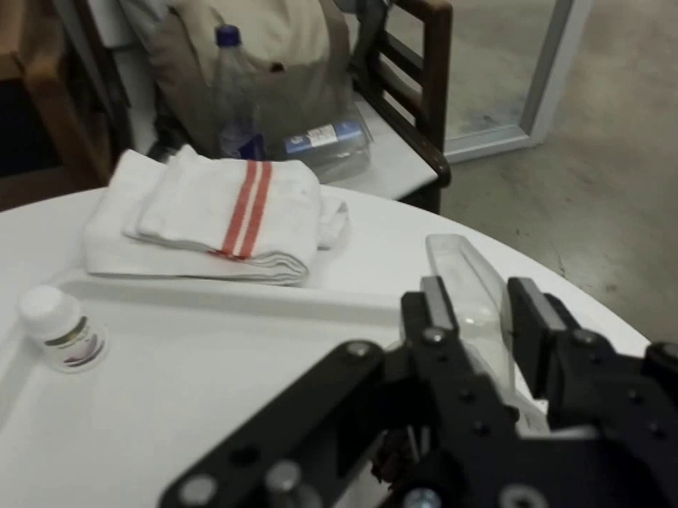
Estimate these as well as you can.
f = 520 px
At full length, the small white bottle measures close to 72 mm.
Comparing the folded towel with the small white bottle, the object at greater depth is the folded towel.
